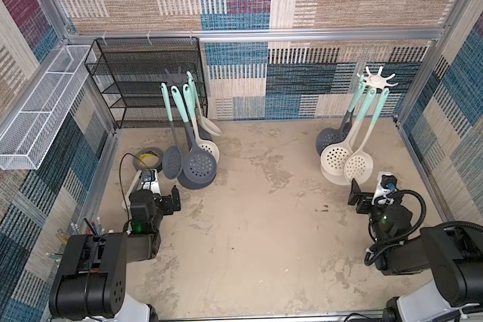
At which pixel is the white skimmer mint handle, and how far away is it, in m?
(210, 127), 1.065 m
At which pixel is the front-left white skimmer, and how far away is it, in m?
(207, 149), 0.955 m
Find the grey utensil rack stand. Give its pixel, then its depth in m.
(177, 79), 0.762 m
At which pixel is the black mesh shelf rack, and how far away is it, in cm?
(130, 71), 108.2 cm
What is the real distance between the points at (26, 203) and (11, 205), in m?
0.048
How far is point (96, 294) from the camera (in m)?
0.446
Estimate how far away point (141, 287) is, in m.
0.835
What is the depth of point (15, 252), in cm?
74.3
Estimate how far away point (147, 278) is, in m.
0.850
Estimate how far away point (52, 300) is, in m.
0.444
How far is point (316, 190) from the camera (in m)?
1.028
